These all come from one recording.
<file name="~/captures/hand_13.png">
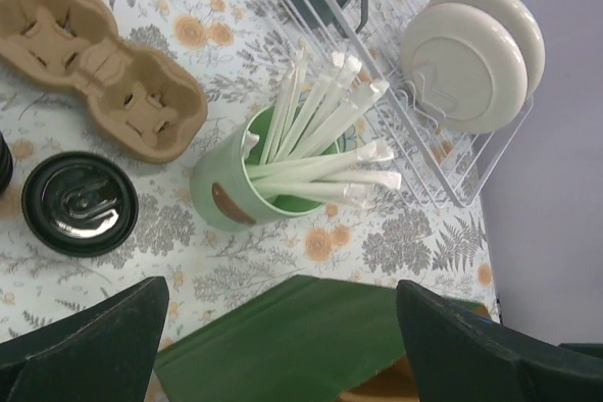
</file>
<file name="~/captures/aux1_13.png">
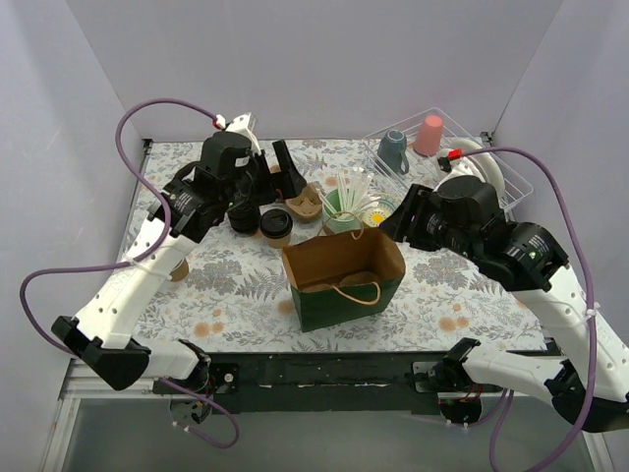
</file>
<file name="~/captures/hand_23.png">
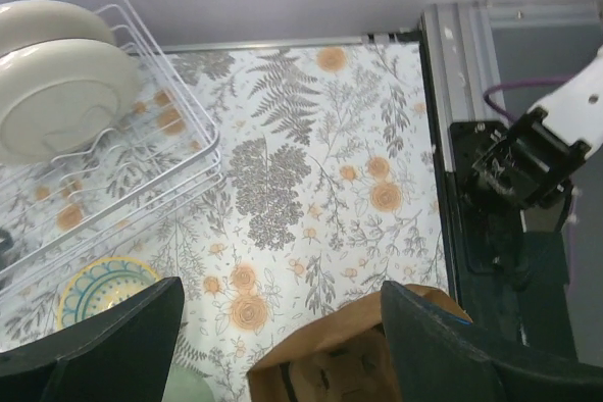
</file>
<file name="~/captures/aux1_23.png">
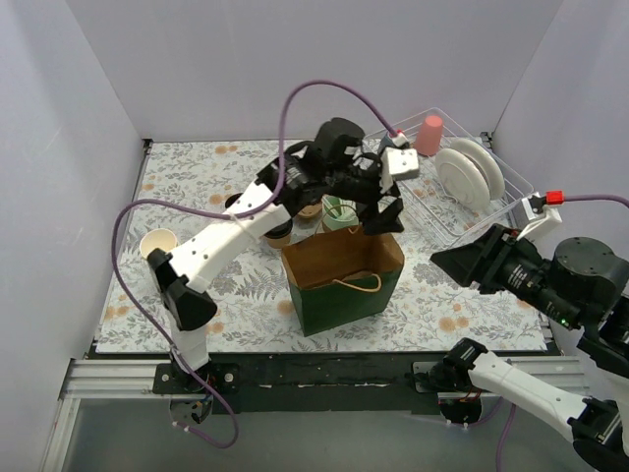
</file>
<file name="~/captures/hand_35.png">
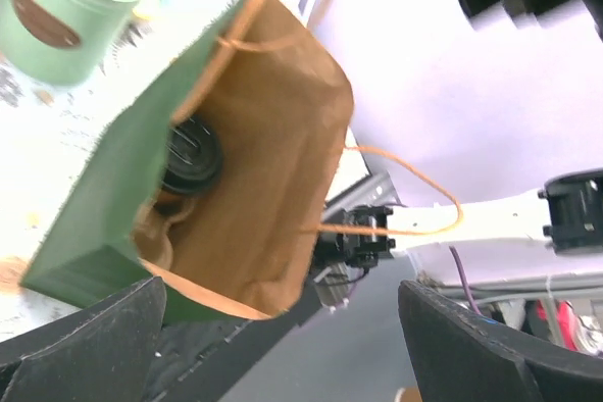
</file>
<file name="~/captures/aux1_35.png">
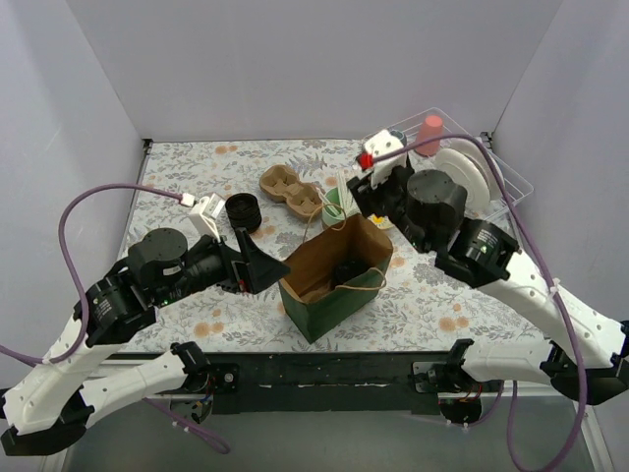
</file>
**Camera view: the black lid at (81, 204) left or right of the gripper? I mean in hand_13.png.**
left

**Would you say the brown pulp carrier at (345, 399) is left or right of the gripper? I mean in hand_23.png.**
right

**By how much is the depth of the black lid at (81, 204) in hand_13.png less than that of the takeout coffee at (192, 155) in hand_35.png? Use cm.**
6.2 centimetres

